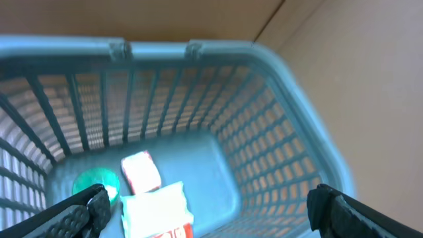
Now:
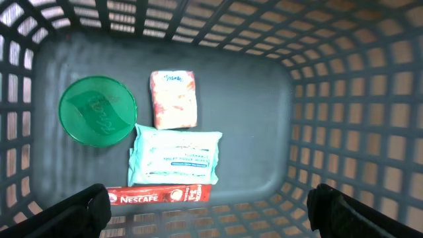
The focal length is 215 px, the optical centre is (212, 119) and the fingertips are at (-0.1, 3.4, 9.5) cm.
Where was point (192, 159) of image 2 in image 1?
[168, 207]
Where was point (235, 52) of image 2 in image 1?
[169, 131]
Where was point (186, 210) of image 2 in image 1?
out of view
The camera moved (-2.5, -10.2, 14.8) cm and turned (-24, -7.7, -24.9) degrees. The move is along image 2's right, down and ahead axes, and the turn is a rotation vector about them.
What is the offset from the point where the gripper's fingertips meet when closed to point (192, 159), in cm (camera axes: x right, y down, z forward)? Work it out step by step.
In image 1: (168, 207)
Lens distortion: small
Without the rotation = (168, 207) rotated by (24, 7.7, 24.9) degrees = (187, 96)
Shift in y = 96 − 159 = -63 px
Pixels from centre = 96 − 119 = -23 px
Depth = (focal length × move down − pixels from centre × move ahead) ÷ shift = (215 × (-10.2) − (-23) × 14.8) ÷ (-63) = (-2193 − (-340.4)) ÷ (-63) = -1852.6 ÷ (-63) = 29.4 cm
Right of the camera = (x − centre x) × depth ÷ focal length = (192 − 212) × 29.4 ÷ 215 = -2.7 cm
Down from the camera = (y − centre y) × depth ÷ focal length = (159 − 119) × 29.4 ÷ 215 = 5.5 cm
From the fingertips = (right, down, depth) − fingertips = (-2.7, 5.5, 29.4) − (-0.1, 3.4, 9.5) = (-2.6, 2.1, 19.9) cm
Between the fingers? no
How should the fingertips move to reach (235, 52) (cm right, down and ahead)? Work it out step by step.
In image 1: (169, 131)
Lens distortion: small
Without the rotation = (169, 131) rotated by (24, 7.7, 24.9) degrees = (215, 26)
Shift in y = 26 − 52 = -26 px
Pixels from centre = 26 − 119 = -93 px
Depth = (focal length × move down − pixels from centre × move ahead) ÷ shift = (215 × (-10.2) − (-93) × 14.8) ÷ (-26) = (-2193 − (-1376.4)) ÷ (-26) = -816.6 ÷ (-26) = 31.4 cm
Right of the camera = (x − centre x) × depth ÷ focal length = (235 − 212) × 31.4 ÷ 215 = 3.4 cm
Down from the camera = (y − centre y) × depth ÷ focal length = (52 − 119) × 31.4 ÷ 215 = -9.8 cm
From the fingertips = (right, down, depth) − fingertips = (3.4, -9.8, 31.4) − (-0.1, 3.4, 9.5) = (3.5, -13.2, 21.9) cm
Between the fingers? no
